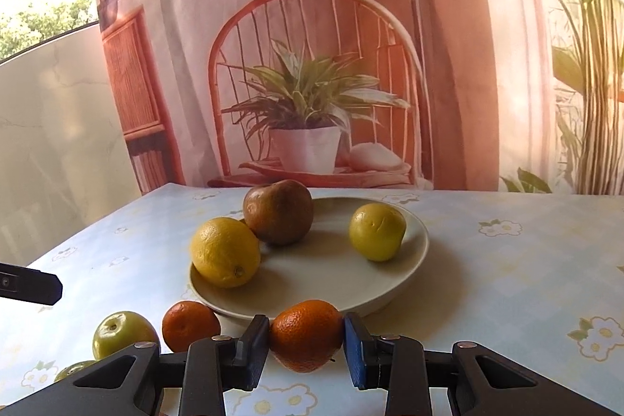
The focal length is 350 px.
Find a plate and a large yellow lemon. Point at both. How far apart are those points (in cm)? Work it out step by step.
Plate: pixel (320, 266), depth ≈ 29.4 cm
Large yellow lemon: pixel (223, 247), depth ≈ 25.9 cm
Offset in the image plane ≈ 7.6 cm
Depth offset = 29.4 - 25.9 = 3.5 cm
Straight-line distance = sqrt(offset in the image plane^2 + depth offset^2) = sqrt(7.6^2 + 3.5^2) = 8.4 cm
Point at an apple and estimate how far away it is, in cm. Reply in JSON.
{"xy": [127, 328], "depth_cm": 19.7}
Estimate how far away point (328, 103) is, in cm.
54.8
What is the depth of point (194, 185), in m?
0.765
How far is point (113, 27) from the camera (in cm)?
64.1
